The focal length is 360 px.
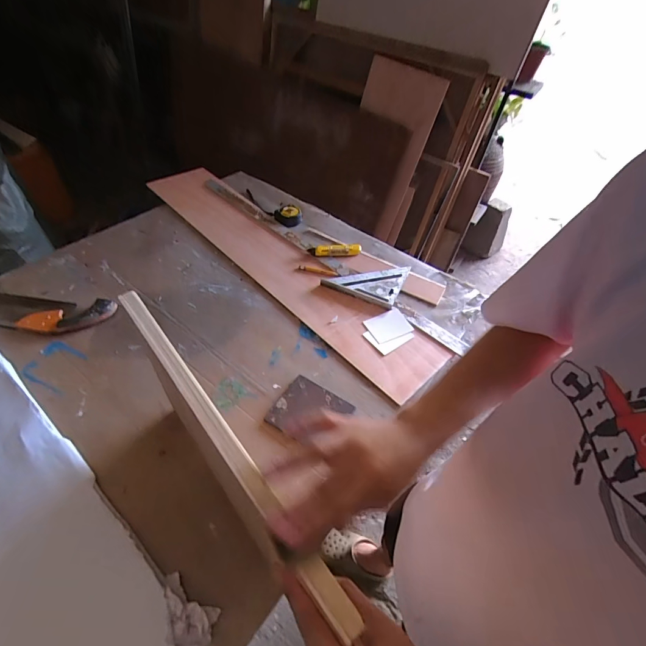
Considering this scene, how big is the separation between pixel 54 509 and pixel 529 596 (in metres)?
0.61

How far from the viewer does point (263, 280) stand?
0.90 m

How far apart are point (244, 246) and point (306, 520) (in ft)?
2.65

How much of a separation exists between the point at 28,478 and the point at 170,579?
0.902 feet

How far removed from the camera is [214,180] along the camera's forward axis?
1.19 m

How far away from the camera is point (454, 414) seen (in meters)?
0.37

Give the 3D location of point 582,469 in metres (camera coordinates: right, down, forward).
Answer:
(0.171, 0.097, 0.237)

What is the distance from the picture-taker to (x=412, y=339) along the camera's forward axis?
803 millimetres

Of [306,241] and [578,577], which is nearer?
[578,577]

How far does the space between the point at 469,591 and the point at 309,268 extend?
0.72 meters

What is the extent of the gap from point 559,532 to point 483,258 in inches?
88.11

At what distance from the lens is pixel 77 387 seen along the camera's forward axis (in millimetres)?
666

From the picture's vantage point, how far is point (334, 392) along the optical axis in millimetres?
692

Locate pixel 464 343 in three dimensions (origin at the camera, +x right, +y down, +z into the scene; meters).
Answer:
(0.314, 0.046, 0.806)

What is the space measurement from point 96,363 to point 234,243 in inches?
17.85

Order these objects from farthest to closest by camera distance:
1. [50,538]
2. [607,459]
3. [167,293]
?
1. [167,293]
2. [50,538]
3. [607,459]

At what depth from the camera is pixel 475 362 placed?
0.39 m

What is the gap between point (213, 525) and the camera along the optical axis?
53.6 cm

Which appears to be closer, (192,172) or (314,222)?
(314,222)

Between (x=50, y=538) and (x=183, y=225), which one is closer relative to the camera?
(x=50, y=538)

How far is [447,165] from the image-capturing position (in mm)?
1674

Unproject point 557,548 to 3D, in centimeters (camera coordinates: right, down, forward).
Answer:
(17.0, 16.3, 25.9)

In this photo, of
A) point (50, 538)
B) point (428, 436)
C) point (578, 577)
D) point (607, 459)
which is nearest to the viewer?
point (607, 459)
